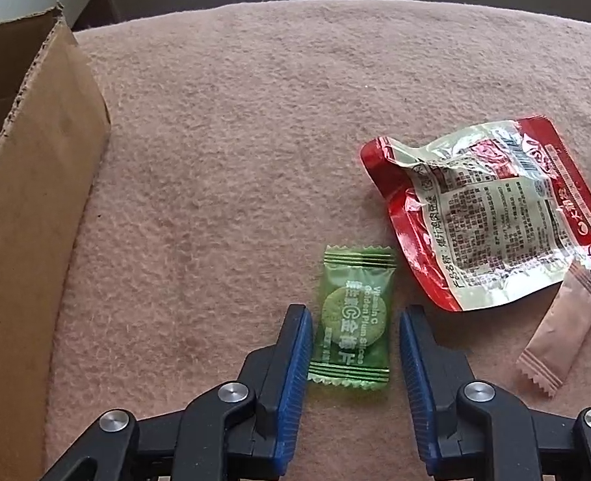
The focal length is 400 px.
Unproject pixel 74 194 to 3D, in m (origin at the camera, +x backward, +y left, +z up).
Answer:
(-0.140, 0.088, 0.016)

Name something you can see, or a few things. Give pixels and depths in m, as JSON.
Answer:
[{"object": "red pouch", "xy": [491, 214], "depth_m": 0.128}]

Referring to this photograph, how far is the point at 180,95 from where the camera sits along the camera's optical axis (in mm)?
176

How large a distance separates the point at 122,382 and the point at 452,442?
0.104 m

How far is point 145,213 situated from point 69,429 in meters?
0.087

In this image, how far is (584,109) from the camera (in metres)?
0.164

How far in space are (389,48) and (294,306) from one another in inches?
5.62

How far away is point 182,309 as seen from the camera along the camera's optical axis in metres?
0.132

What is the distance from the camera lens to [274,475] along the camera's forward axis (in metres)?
0.072

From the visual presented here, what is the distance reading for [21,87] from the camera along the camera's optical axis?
97 millimetres

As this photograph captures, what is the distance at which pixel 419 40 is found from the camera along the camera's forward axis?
18.9 centimetres

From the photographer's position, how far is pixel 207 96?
0.174 meters

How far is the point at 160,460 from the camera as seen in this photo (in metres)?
0.071

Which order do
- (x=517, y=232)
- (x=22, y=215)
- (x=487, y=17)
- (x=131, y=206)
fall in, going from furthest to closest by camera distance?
1. (x=487, y=17)
2. (x=131, y=206)
3. (x=517, y=232)
4. (x=22, y=215)

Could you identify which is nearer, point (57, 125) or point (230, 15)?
point (57, 125)

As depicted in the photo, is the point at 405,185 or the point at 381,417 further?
the point at 405,185

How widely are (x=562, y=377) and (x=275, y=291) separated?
104mm

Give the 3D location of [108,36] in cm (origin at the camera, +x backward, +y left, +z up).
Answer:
(-20.4, 12.0, 12.1)
